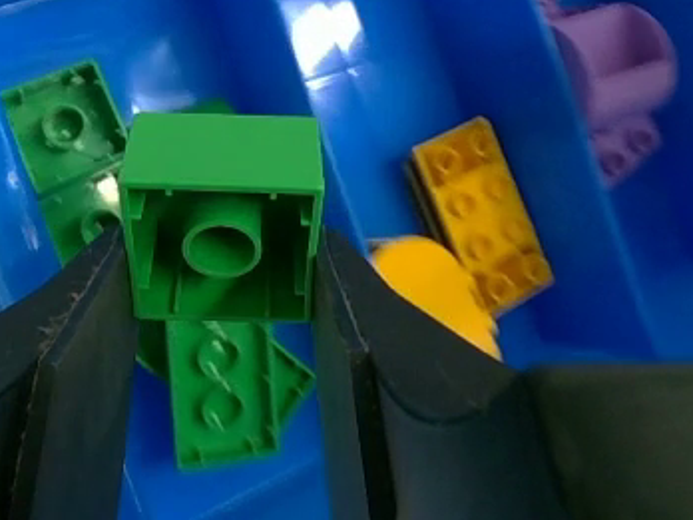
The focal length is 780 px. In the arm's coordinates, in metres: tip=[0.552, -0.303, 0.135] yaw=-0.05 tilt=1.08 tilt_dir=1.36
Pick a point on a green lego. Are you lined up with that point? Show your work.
Green lego: pixel (220, 190)
Going straight down, the gripper lands at: (225, 243)
Gap right in the picture ≈ -0.008 m
Gap up in the picture ≈ 0.007 m
Picture right, in the arm's axes = (cos(yaw), sin(yaw)) = (cos(-0.05), sin(-0.05)) = (0.999, -0.050)
Picture up, in the arm's axes = (-sin(yaw), cos(yaw)) = (0.050, 0.999)
Move = gap right * picture right + gap up * picture up = -0.008 * (0.999, -0.050) + 0.007 * (0.050, 0.999) = (-0.008, 0.007) m
Goal = tip + move = (0.552, -0.303) + (-0.008, 0.007) = (0.544, -0.296) m
Length of the move = sqrt((-0.008)^2 + 0.007^2) = 0.011 m
Lined up (within 0.02 m)? 0.011 < 0.02, so yes
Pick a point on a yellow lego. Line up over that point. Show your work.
Yellow lego: pixel (462, 180)
Going straight down, the gripper lands at: (225, 243)
Gap right in the picture ≈ 0.108 m
Gap up in the picture ≈ 0.029 m
Picture right, in the arm's axes = (cos(yaw), sin(yaw)) = (cos(-0.05), sin(-0.05)) = (0.999, -0.050)
Picture up, in the arm's axes = (-sin(yaw), cos(yaw)) = (0.050, 0.999)
Move = gap right * picture right + gap up * picture up = 0.108 * (0.999, -0.050) + 0.029 * (0.050, 0.999) = (0.109, 0.024) m
Goal = tip + move = (0.552, -0.303) + (0.109, 0.024) = (0.661, -0.279) m
Length of the move = sqrt(0.109^2 + 0.024^2) = 0.112 m
Already lined up (within 0.02 m)? 0.112 >= 0.02, so no
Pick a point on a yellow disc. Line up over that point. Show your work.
Yellow disc: pixel (415, 263)
Going straight down, the gripper lands at: (225, 243)
Gap right in the picture ≈ 0.082 m
Gap up in the picture ≈ 0.000 m
Picture right, in the arm's axes = (cos(yaw), sin(yaw)) = (cos(-0.05), sin(-0.05)) = (0.999, -0.050)
Picture up, in the arm's axes = (-sin(yaw), cos(yaw)) = (0.050, 0.999)
Move = gap right * picture right + gap up * picture up = 0.082 * (0.999, -0.050) + 0.000 * (0.050, 0.999) = (0.082, -0.004) m
Goal = tip + move = (0.552, -0.303) + (0.082, -0.004) = (0.634, -0.307) m
Length of the move = sqrt(0.082^2 + (-0.004)^2) = 0.082 m
Already lined up (within 0.02 m)? 0.082 >= 0.02, so no
